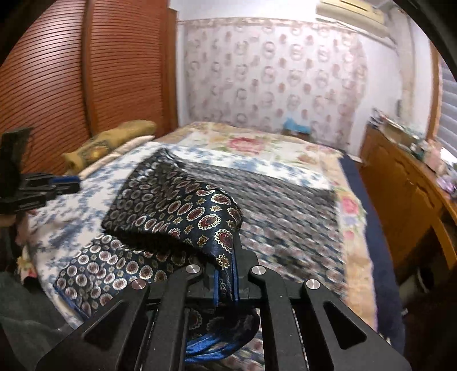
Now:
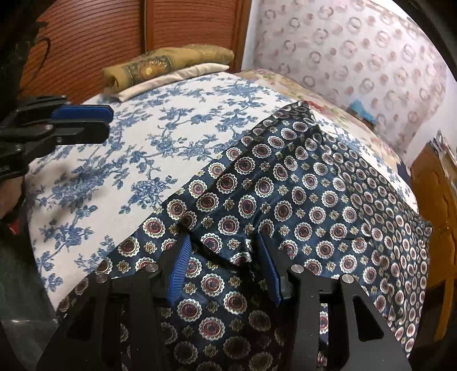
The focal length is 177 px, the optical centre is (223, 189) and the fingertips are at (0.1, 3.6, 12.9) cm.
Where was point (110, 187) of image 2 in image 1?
[86, 232]
